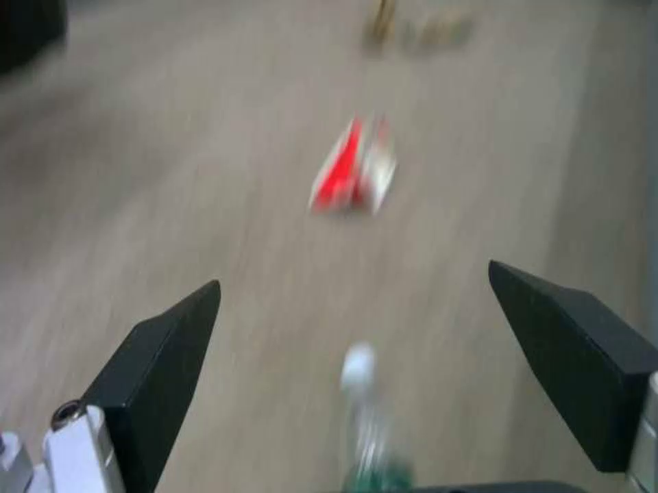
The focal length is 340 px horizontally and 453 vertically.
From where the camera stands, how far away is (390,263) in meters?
0.412

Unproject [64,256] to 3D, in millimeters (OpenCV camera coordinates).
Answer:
(-316, 13, 400)

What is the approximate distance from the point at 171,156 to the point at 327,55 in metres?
0.347

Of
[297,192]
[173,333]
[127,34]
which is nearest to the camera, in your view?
[173,333]

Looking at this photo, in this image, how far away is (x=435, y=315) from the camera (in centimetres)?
37.7

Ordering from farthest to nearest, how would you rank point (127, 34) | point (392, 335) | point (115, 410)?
point (127, 34) > point (392, 335) > point (115, 410)

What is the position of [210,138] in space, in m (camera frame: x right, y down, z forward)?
(-0.184, -0.121, 0.525)

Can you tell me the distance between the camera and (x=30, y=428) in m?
0.301

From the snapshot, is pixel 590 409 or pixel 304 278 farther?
pixel 304 278

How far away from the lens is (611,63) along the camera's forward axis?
2.291 feet

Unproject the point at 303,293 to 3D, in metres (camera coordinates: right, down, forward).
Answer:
(-0.028, 0.044, 0.385)

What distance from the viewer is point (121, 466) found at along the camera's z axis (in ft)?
0.246

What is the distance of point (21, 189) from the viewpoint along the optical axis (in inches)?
17.92

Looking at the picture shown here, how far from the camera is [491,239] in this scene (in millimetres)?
437

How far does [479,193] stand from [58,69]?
2.449ft

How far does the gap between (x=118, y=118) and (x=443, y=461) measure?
23.18 inches

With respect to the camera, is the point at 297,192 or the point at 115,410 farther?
the point at 297,192

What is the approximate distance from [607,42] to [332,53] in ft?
2.037

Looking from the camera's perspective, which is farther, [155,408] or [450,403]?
[450,403]

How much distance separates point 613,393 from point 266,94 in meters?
0.590

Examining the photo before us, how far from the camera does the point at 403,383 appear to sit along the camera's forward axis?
0.334 meters

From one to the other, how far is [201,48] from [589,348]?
74.1cm

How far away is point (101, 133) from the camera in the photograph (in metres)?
0.523
